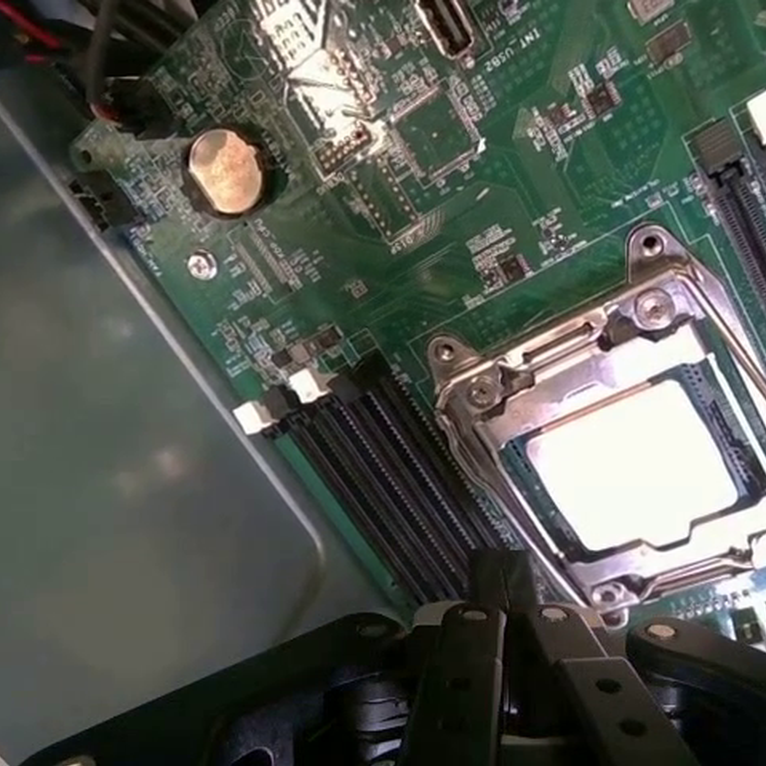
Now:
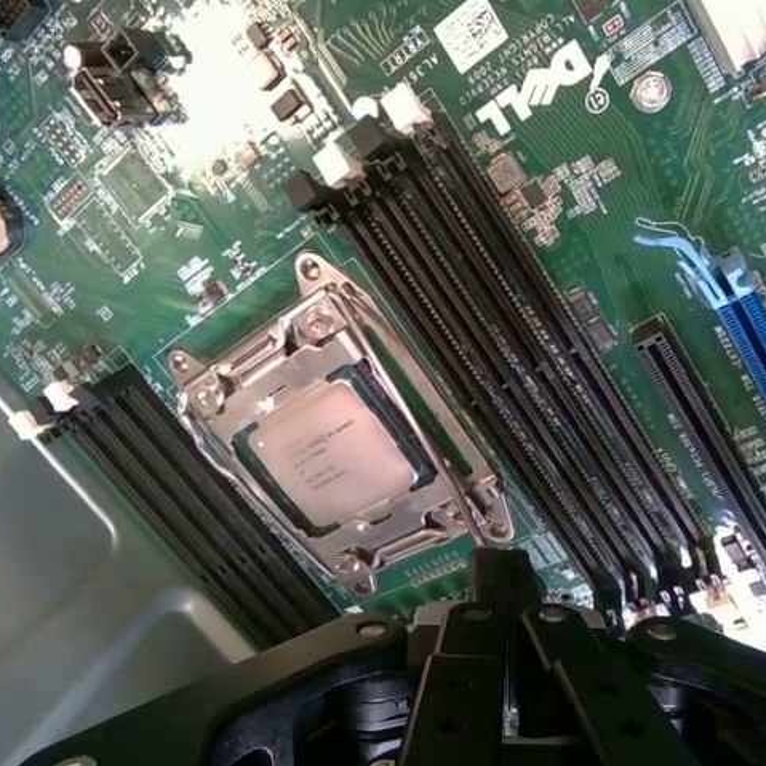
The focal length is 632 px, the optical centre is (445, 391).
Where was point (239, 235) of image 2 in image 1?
[560, 202]
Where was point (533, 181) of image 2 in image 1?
out of view
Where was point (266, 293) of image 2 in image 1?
[578, 273]
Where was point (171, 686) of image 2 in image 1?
hidden
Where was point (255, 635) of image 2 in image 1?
hidden
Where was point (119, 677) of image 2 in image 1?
hidden
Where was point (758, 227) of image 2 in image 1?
out of view
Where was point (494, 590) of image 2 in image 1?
on the gripper
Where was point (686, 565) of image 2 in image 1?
out of view
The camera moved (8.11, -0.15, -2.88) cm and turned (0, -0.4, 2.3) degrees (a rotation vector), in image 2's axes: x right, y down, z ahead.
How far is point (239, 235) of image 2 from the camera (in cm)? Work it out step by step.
Match in image 1: (560, 202)
Lens distortion: small
With the camera's turn undone = (560, 202) rotated by (0, 0.4, -2.3) degrees = (557, 197)
Parallax in x = 557 - 239 = 318 px
Pixels from centre = 557 - 445 = 112 px
Depth = (focal length · move right - pixels from centre · move ahead) / parallax = (632 · 8.11 - 112 · (-2.88)) / 318 = (5125.52 - (-322.56)) / 318 = 5448.08 / 318 = 17.1 cm
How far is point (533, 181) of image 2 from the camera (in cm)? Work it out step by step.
Match in image 1: out of view, so can't triangulate
Depth ≈ 14.8 cm
